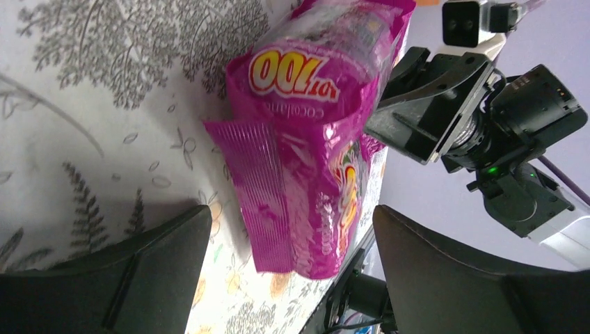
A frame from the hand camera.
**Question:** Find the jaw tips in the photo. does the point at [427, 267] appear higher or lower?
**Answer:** Lower.

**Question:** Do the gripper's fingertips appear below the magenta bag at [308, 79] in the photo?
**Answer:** Yes.

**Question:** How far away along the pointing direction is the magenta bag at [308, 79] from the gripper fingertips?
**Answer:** 2.1cm.

